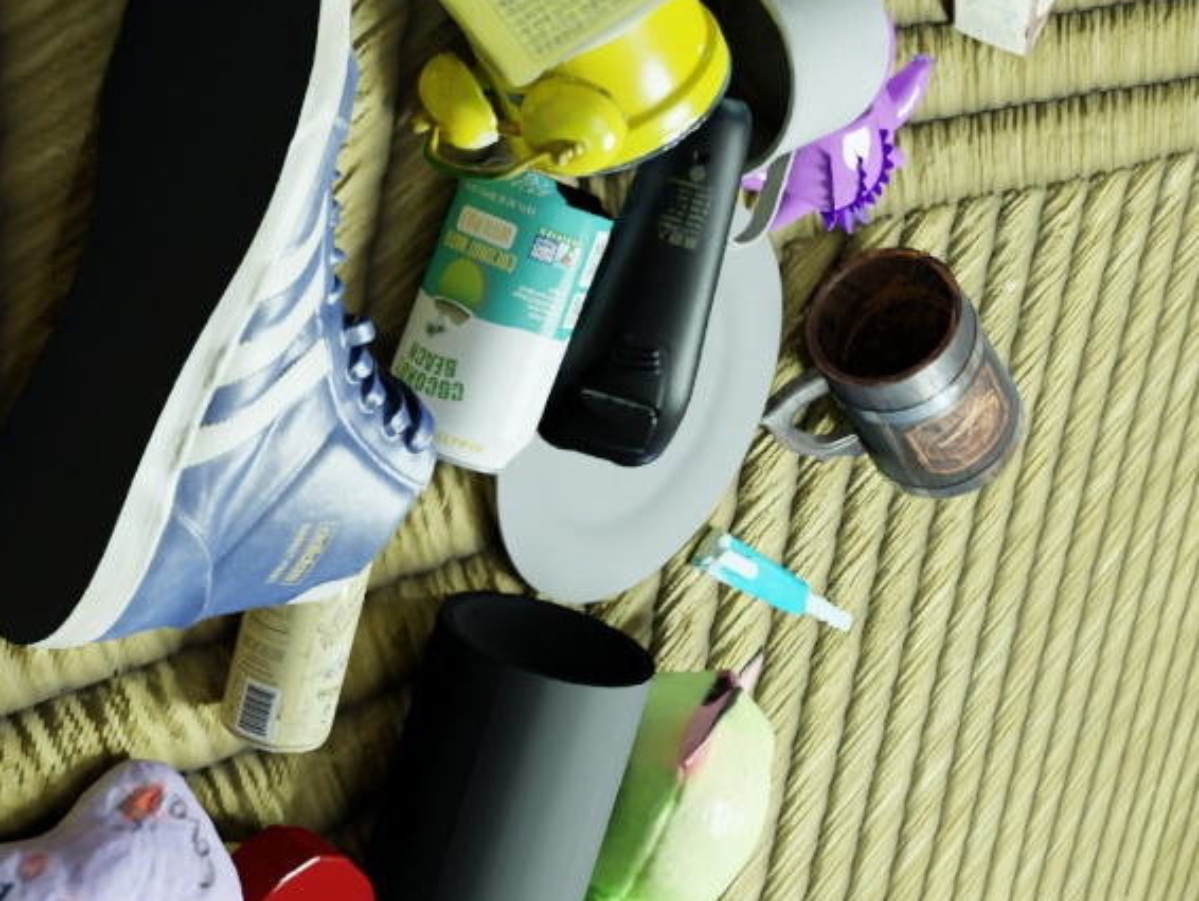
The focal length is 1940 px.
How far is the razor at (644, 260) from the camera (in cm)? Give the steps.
Opposite edges: (731, 97), (597, 458)
True span across the view ≈ 14.0 cm
Span in pixels = √((731 − 597)² + (458 − 97)²) = 385 px
Distance = focal length × true span ÷ span in pixels = 1940 × 14.0 ÷ 385 = 70.5 cm
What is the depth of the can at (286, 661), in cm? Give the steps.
Opposite edges: (329, 582), (286, 754)
True span across the view ≈ 6.0 cm
Span in pixels = √((329 − 286)² + (754 − 582)²) = 177 px
Distance = focal length × true span ÷ span in pixels = 1940 × 6.0 ÷ 177 = 65.8 cm
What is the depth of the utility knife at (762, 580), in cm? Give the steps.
Opposite edges: (700, 543), (846, 631)
True span across the view ≈ 8.3 cm
Span in pixels = √((846 − 700)² + (631 − 543)²) = 170 px
Distance = focal length × true span ÷ span in pixels = 1940 × 8.3 ÷ 170 = 94.7 cm
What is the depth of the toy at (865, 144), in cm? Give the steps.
Opposite edges: (929, 55), (824, 226)
True span across the view ≈ 8.3 cm
Span in pixels = √((929 − 824)² + (226 − 55)²) = 201 px
Distance = focal length × true span ÷ span in pixels = 1940 × 8.3 ÷ 201 = 80.1 cm
